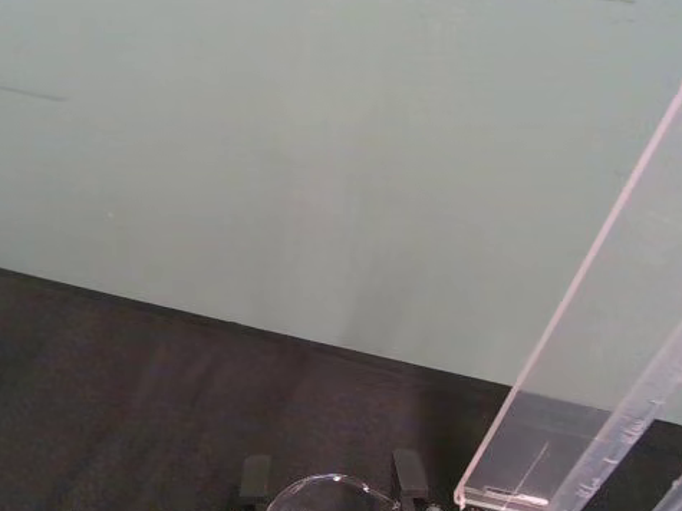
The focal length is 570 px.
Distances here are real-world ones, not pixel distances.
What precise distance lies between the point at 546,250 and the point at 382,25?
260mm

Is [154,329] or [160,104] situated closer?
[154,329]

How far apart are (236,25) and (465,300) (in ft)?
1.147

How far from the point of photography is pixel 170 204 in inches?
22.92

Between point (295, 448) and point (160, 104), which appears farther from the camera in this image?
point (160, 104)

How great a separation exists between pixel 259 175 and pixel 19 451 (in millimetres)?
374

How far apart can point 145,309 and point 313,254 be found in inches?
12.46

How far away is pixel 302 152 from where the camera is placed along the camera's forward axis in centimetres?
52.8

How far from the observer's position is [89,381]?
245mm

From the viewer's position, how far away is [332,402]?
264 mm

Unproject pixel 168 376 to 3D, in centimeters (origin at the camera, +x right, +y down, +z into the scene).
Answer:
(-8.0, 5.6, 25.6)

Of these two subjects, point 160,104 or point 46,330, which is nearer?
point 46,330

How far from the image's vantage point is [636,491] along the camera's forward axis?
9.97 inches

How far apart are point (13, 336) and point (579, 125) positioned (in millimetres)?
439

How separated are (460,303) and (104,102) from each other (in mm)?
408

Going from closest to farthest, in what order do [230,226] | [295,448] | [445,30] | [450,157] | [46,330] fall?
[295,448] < [46,330] < [445,30] < [450,157] < [230,226]

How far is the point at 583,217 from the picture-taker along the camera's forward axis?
1.727ft

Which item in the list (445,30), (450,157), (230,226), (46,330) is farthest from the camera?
(230,226)

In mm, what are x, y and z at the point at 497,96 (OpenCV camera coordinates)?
(127, -129, 473)

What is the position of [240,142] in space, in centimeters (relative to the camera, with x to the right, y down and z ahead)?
(-9.5, -10.5, 53.0)

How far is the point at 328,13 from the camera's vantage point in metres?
0.454

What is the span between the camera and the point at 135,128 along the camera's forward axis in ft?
1.756

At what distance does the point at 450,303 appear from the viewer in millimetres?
610
